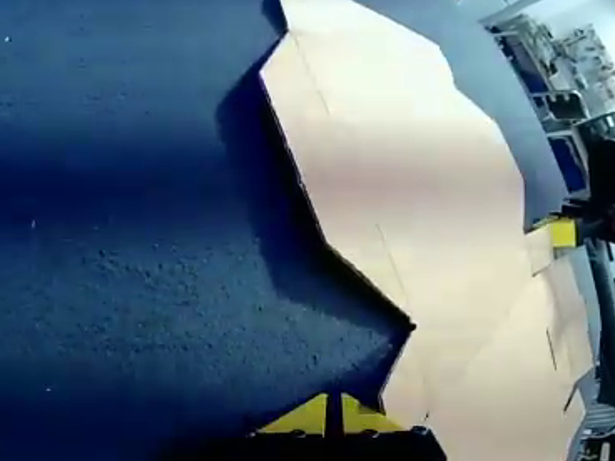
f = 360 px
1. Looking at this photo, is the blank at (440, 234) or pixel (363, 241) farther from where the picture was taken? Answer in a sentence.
The blank at (440, 234) is farther.
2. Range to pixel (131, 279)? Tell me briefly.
7.7 cm from the camera.
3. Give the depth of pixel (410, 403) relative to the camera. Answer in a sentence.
It's roughly 11.4 cm from the lens.
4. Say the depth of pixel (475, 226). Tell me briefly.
Somewhere near 19.0 cm.
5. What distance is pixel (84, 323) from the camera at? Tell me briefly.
About 6.7 cm.
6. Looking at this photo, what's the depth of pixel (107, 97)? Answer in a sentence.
I'd estimate 8.7 cm.
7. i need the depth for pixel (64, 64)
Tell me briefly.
Maybe 8.0 cm.
